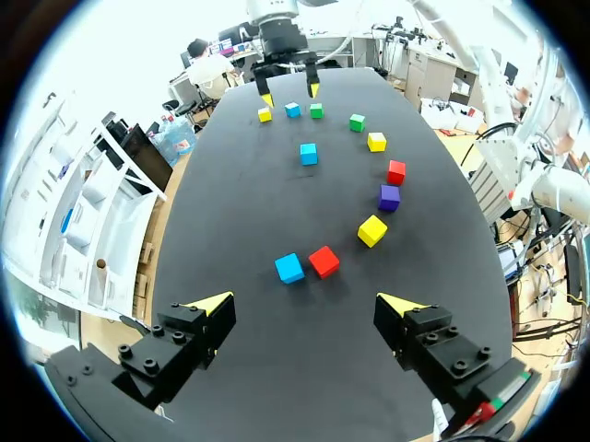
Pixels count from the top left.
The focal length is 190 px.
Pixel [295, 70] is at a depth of 1767mm.
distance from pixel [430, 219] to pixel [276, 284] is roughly 276mm
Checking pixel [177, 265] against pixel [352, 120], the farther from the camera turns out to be pixel [352, 120].
